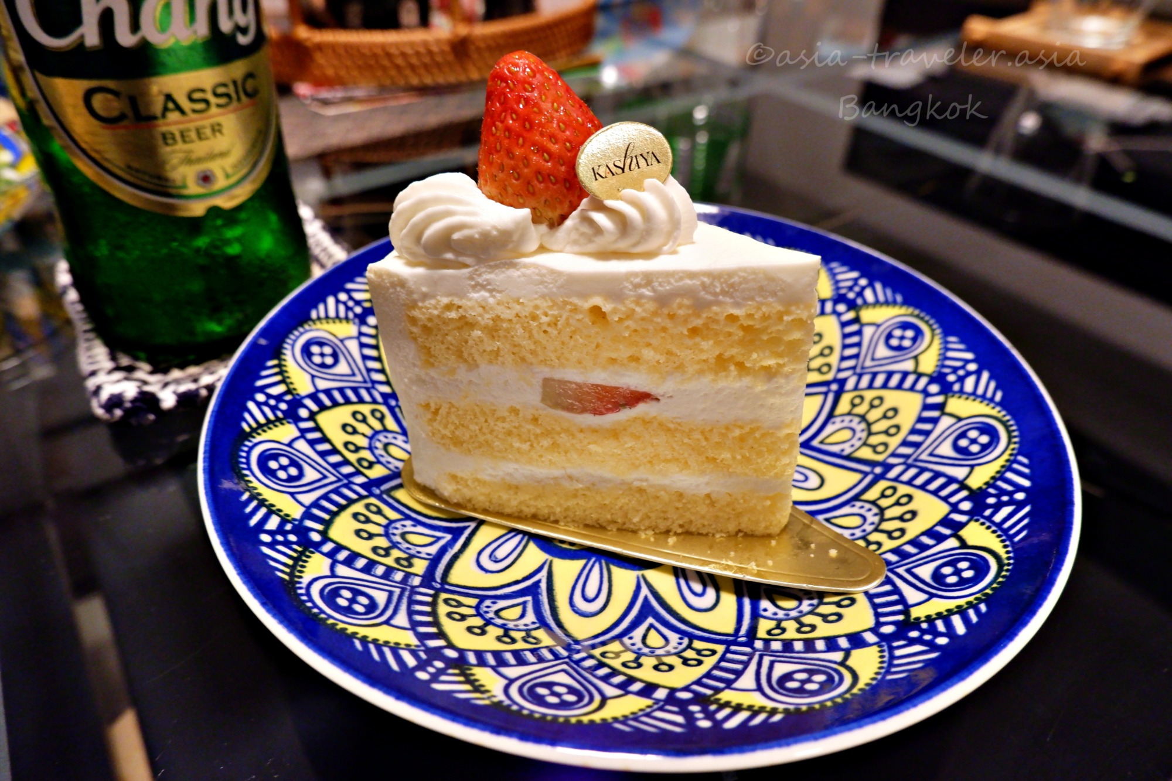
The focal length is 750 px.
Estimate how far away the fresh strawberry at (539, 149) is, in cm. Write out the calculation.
Endpoints: (537, 56), (537, 224)
Real size ≈ 3.5 cm
Apparent size = 224 − 56 = 168 px
Distance from the camera = focal length × real size ÷ apparent size = 750 × 3.5 ÷ 168 = 15.6 cm
